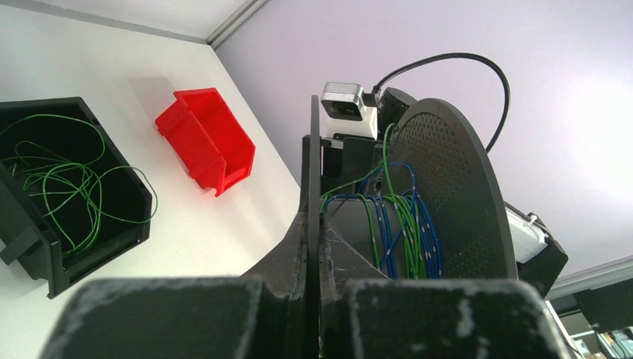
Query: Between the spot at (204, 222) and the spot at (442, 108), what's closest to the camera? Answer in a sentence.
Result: That would be the spot at (442, 108).
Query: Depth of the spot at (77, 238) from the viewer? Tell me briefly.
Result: 365 mm or so.
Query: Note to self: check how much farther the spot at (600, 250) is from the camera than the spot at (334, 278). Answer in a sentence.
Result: My estimate is 715 mm.
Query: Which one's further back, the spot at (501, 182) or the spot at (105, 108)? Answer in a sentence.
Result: The spot at (501, 182) is further away.
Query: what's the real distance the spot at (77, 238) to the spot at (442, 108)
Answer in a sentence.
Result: That's roughly 409 mm.
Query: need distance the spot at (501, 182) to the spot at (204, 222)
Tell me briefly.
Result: Around 713 mm.
